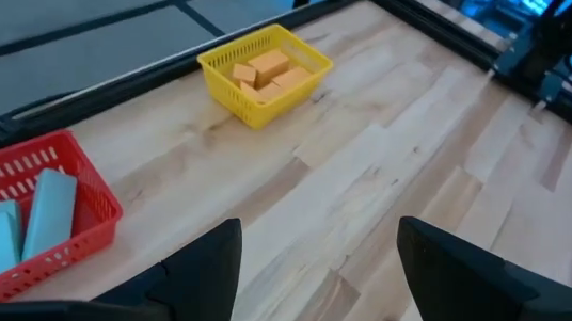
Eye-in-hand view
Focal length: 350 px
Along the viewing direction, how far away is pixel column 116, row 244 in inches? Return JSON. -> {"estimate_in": 12.7}
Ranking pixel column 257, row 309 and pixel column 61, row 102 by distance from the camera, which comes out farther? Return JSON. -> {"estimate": "pixel column 61, row 102"}
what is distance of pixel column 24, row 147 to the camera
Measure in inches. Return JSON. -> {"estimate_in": 12.0}
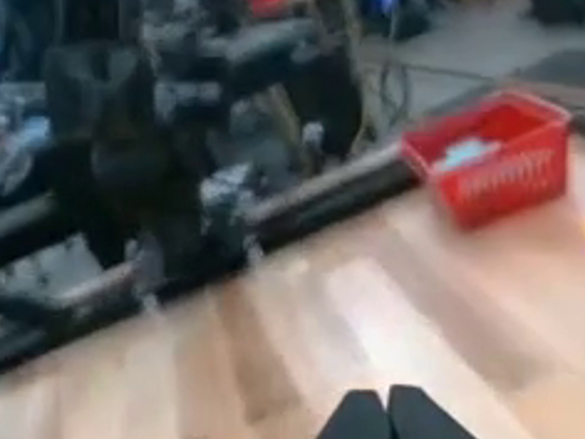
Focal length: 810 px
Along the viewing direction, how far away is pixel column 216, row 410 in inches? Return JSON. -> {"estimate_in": 20.4}
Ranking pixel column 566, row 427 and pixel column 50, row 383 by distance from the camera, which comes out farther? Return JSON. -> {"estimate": "pixel column 50, row 383"}
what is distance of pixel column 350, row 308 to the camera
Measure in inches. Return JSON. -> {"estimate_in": 23.0}
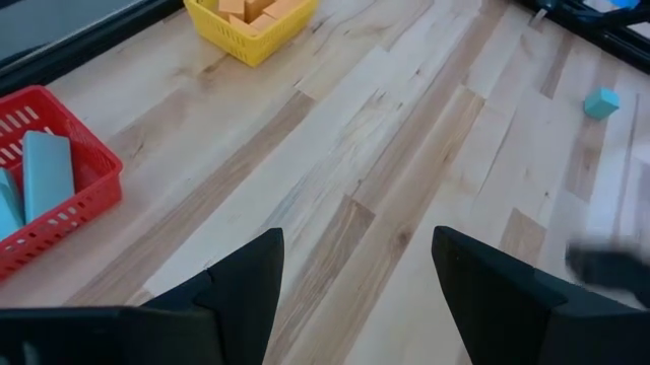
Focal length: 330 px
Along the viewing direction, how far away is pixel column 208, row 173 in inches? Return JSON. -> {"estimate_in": 13.1}
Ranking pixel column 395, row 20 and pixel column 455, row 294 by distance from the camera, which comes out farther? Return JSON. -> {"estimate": "pixel column 395, row 20"}
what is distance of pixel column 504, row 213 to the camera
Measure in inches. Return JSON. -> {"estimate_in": 15.2}
